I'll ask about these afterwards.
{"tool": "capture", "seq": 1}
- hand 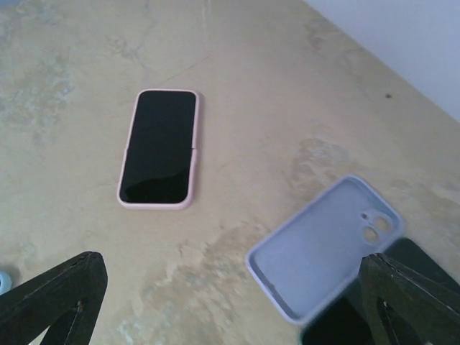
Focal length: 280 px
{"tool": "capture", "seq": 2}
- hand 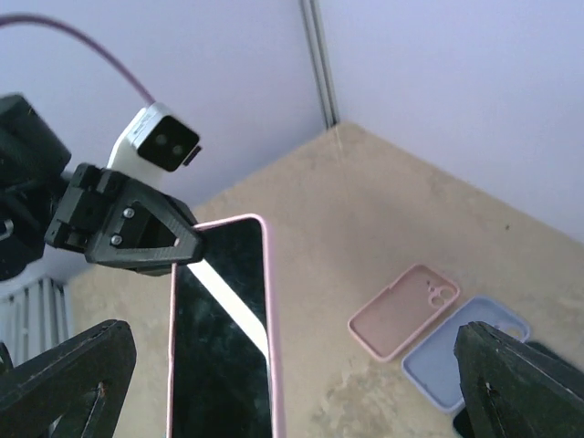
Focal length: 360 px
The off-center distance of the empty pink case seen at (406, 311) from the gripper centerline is 15.2 centimetres right.
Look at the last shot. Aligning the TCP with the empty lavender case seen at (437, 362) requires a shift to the right.
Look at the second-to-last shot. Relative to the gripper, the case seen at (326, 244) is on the right.
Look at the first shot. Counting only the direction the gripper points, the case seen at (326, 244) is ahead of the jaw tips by 14.3 centimetres.
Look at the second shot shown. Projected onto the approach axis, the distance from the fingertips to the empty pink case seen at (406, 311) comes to 31.3 centimetres.
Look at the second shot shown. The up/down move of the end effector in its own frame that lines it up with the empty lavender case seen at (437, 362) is 27.5 centimetres down.
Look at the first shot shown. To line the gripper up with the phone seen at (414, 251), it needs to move 17.2 centimetres right.
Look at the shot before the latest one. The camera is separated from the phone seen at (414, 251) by 26.3 centimetres.
